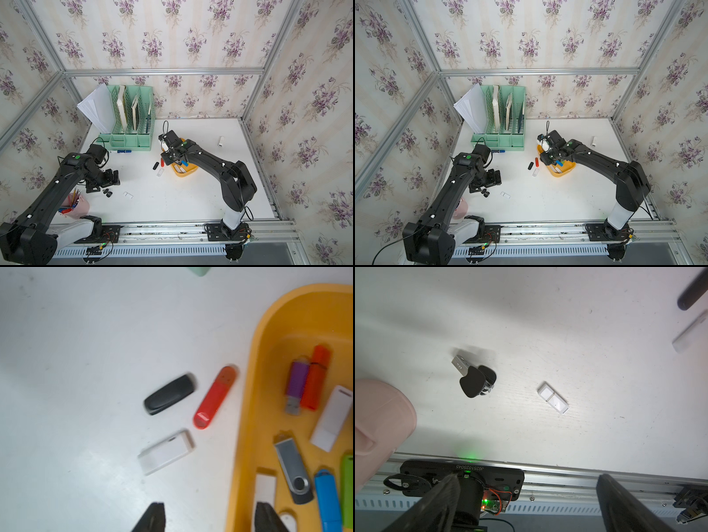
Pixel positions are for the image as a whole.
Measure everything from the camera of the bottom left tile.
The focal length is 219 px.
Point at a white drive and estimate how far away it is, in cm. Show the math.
Location: (165, 452)
Endpoints: (140, 466), (191, 437)
Apparent size = √((191 − 140)² + (466 − 437)²) = 59 px
Physical size ≈ 5.4 cm
Depth = focal length × physical size ÷ apparent size = 219 × 5.4 ÷ 59 = 20.0 cm
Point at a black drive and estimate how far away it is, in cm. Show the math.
Location: (169, 394)
Endpoints: (145, 409), (195, 379)
Apparent size = √((195 − 145)² + (409 − 379)²) = 58 px
Physical size ≈ 5.5 cm
Depth = focal length × physical size ÷ apparent size = 219 × 5.5 ÷ 58 = 20.8 cm
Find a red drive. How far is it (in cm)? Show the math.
Location: (214, 399)
Endpoints: (196, 428), (233, 365)
Apparent size = √((233 − 196)² + (428 − 365)²) = 73 px
Physical size ≈ 6.7 cm
Depth = focal length × physical size ÷ apparent size = 219 × 6.7 ÷ 73 = 20.1 cm
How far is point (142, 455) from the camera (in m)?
0.212
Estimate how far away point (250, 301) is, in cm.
21.7
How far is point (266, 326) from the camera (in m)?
0.154
